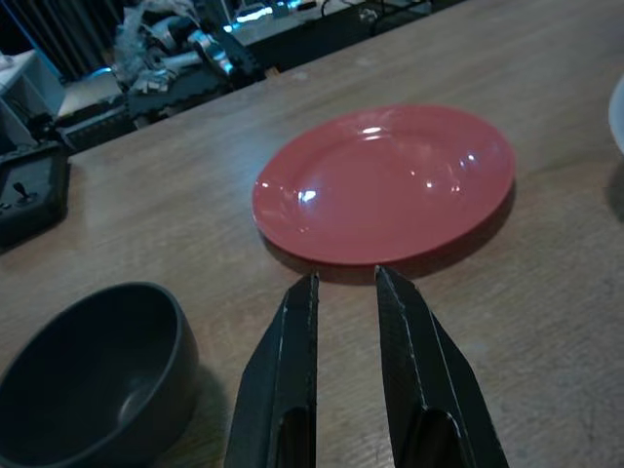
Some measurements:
### Estimate, in the real 3D scene, the distance from the red plate at (384, 180) to pixel (552, 17). Round it.
Roughly 39 cm.

### The red plate at (384, 180) is less than 50 cm from camera, true? Answer yes or no.
Yes.

### Less than 50 cm from the camera: is that where pixel (531, 215) is? Answer yes or no.
Yes.

### Who is nearer to the camera, pixel (552, 17) or pixel (571, 384)?
Pixel (571, 384).

### How far is pixel (488, 418) to pixel (225, 223)? Round it.
Roughly 33 cm.

### I'd like the distance from the camera to pixel (488, 418). Round it.
Roughly 7 cm.

